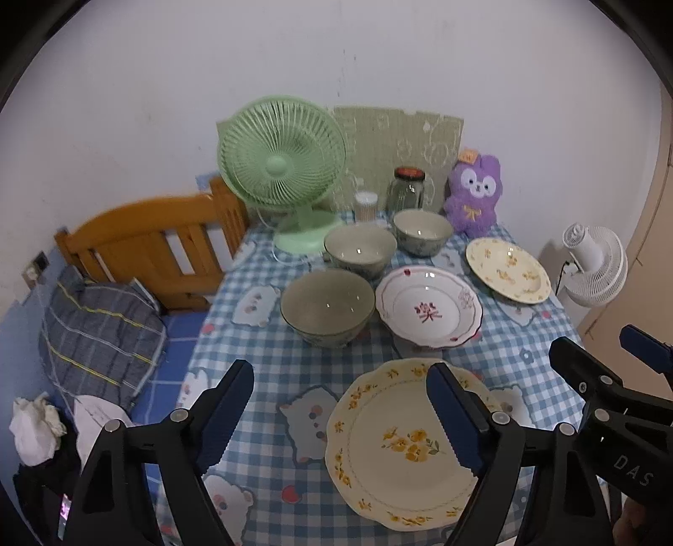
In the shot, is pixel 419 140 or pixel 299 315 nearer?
pixel 299 315

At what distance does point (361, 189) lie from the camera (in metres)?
0.624

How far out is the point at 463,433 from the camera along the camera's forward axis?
0.232 ft

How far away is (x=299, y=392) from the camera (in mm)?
325

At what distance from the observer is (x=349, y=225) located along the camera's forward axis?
487 millimetres

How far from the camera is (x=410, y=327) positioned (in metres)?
0.386

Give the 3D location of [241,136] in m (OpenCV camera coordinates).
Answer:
(-0.153, -0.245, 0.330)

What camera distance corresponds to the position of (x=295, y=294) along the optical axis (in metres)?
0.367

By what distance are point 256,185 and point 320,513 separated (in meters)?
0.478

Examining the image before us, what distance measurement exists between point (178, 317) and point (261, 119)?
2.563ft

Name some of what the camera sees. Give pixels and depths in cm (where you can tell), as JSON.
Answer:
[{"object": "wooden headboard", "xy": [147, 244], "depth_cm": 67.4}, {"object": "glass jar", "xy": [406, 189]}, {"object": "red character", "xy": [429, 311], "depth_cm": 41.1}, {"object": "green desk fan", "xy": [282, 168], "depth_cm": 36.5}, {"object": "blue checked tablecloth", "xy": [269, 357], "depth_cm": 36.3}, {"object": "cotton swab tub", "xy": [366, 206], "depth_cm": 57.6}]

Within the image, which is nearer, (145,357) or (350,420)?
(350,420)

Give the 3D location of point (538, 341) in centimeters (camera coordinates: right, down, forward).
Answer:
(35.0, 8.4, 35.1)

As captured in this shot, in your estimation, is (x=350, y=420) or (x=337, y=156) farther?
(x=337, y=156)

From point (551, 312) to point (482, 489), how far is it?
0.535 metres

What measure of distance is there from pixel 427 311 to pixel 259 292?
0.300 m

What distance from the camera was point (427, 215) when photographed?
0.531 metres

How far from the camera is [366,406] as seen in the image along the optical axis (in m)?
0.293
